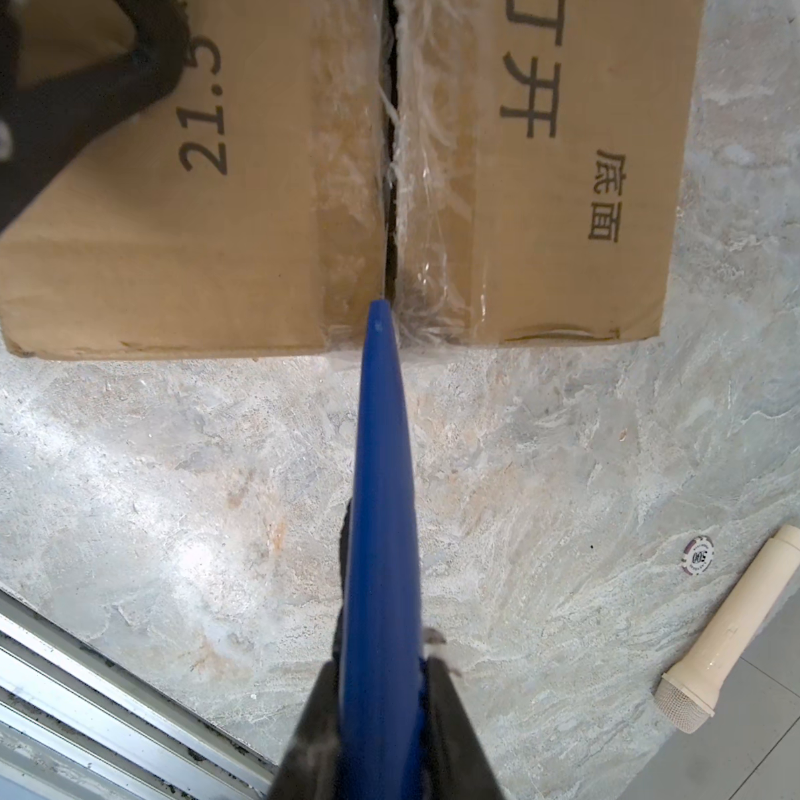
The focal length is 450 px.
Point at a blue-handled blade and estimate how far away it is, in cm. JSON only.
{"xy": [380, 681], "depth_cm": 7.1}
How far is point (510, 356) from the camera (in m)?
0.361
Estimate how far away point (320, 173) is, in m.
0.126
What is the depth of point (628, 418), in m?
0.409
